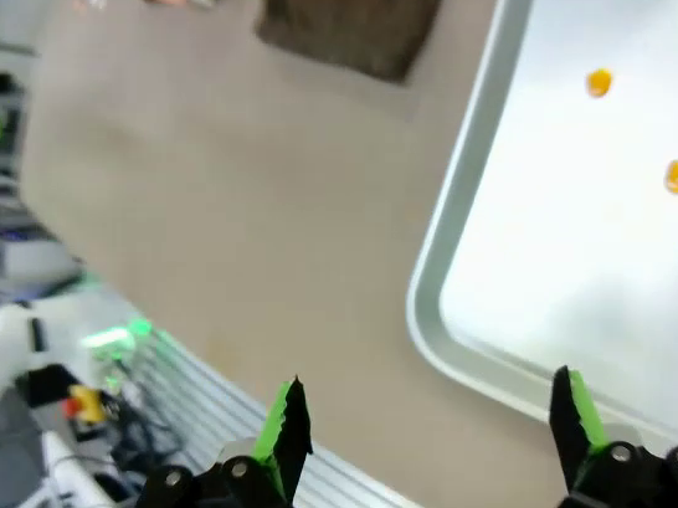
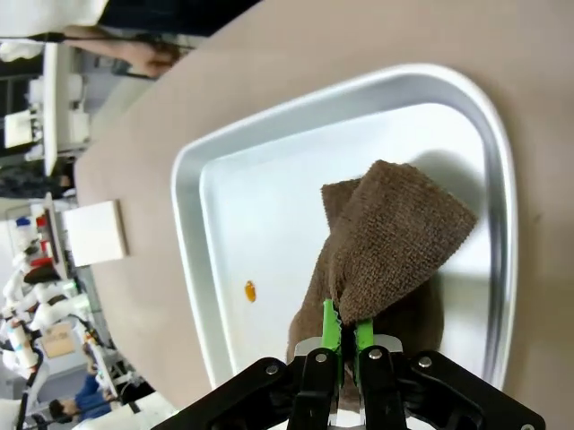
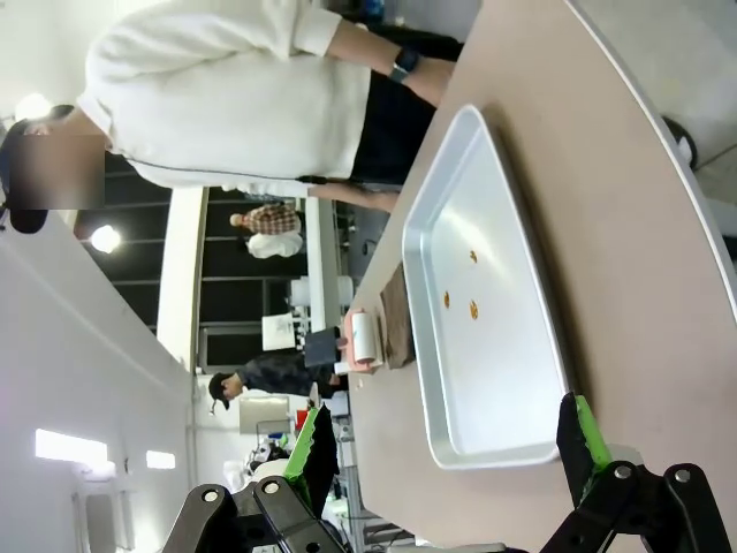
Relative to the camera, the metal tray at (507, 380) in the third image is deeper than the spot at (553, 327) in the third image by 3.9 inches.
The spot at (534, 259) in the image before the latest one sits 5.0 inches from the camera.
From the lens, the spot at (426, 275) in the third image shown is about 23.7 inches away.
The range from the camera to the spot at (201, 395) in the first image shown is 24.9 inches.
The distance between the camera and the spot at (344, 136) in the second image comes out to 7.7 inches.
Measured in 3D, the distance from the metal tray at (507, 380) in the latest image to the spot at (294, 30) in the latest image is 23.9 inches.
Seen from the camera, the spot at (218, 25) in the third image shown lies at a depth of 22.1 inches.
